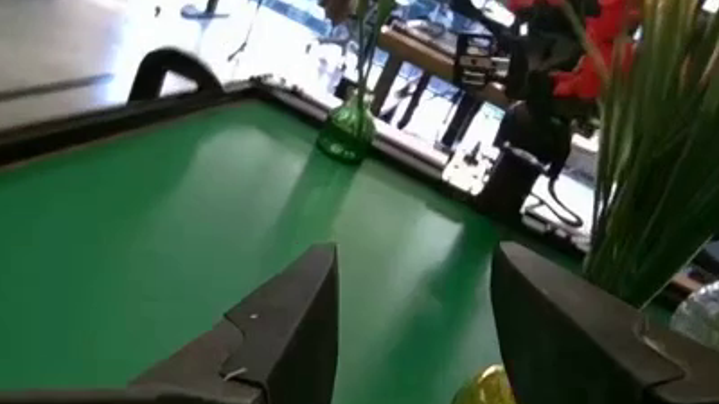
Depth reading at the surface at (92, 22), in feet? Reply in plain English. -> Its depth is about 11.3 feet.
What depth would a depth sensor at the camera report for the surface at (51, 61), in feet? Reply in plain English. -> That's 8.9 feet.
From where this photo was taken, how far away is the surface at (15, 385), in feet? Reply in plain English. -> The depth is 0.9 feet.
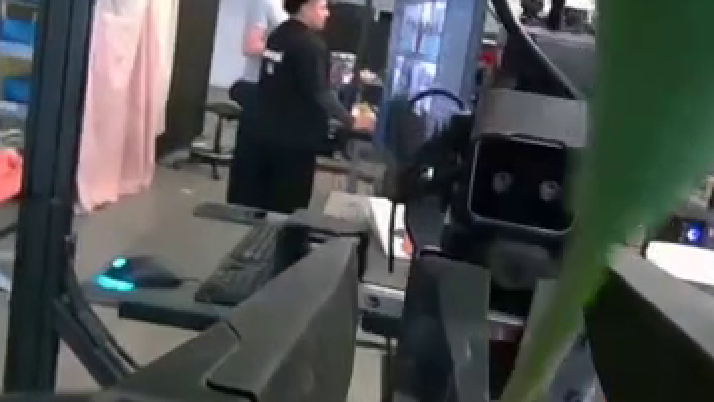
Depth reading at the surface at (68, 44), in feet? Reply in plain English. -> Its depth is about 1.9 feet.
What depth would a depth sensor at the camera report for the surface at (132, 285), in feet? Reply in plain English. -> That's 3.6 feet.
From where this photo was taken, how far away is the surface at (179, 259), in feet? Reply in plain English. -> The depth is 3.9 feet.
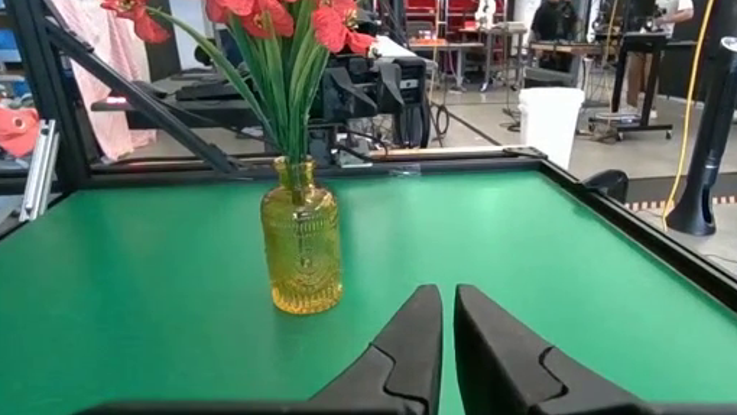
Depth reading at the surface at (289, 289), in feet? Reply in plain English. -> Its depth is about 1.3 feet.
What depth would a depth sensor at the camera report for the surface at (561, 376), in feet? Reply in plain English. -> That's 0.2 feet.
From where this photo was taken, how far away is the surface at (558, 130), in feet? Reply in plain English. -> The depth is 11.8 feet.
